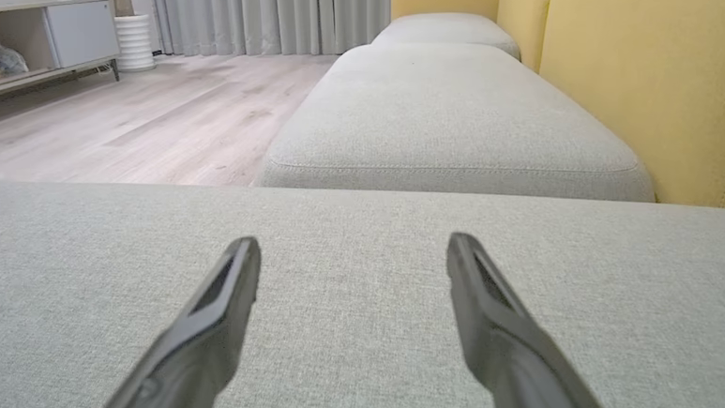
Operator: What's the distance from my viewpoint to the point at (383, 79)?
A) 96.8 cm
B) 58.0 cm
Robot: A
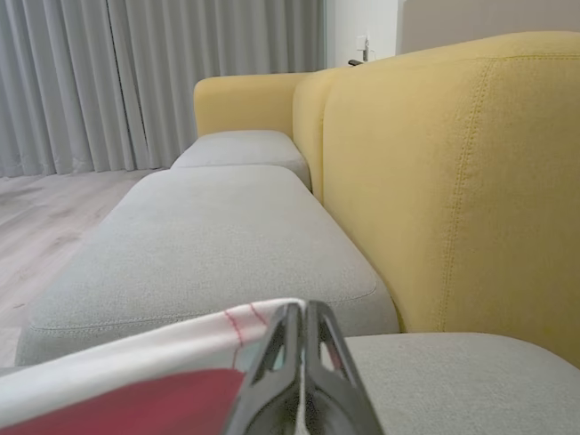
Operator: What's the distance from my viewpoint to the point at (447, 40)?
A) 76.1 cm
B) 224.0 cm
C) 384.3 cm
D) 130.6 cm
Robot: D
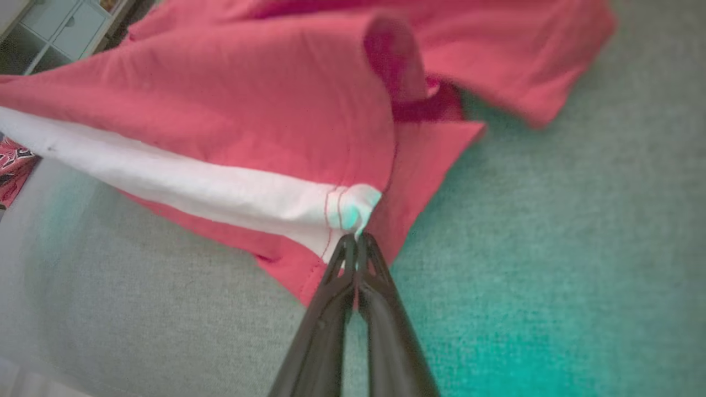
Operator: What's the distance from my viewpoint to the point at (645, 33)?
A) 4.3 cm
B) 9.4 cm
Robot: B
